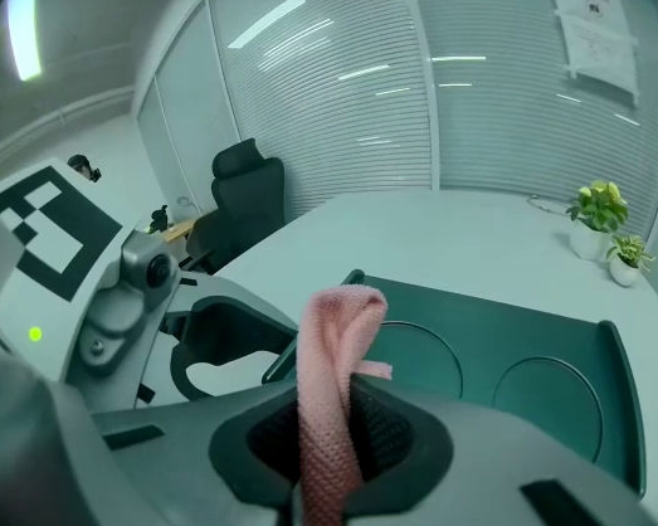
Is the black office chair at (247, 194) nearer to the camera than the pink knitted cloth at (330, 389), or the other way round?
pink knitted cloth
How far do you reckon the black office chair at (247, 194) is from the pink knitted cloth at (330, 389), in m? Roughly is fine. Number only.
1.13
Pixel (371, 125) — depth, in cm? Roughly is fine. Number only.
68
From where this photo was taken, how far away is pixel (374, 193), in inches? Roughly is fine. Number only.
31
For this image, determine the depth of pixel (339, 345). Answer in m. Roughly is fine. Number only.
0.09
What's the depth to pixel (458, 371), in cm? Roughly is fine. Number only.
9
